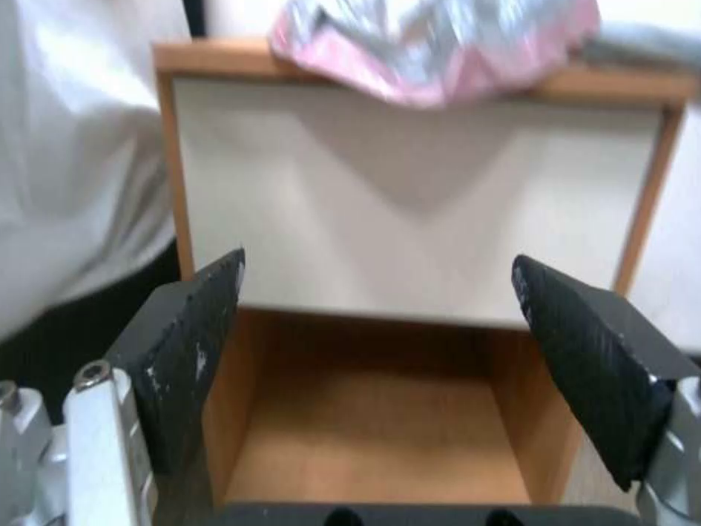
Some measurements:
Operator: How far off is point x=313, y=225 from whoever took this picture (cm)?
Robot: It's 28.7 centimeters away.
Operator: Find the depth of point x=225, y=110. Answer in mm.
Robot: Maybe 262 millimeters.
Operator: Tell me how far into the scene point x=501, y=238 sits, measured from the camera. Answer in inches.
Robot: About 11.4 inches.
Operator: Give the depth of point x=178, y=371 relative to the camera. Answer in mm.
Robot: 88 millimeters.
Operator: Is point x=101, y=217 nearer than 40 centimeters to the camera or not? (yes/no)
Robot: yes
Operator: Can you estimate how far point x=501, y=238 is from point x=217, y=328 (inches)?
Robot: 9.6 inches
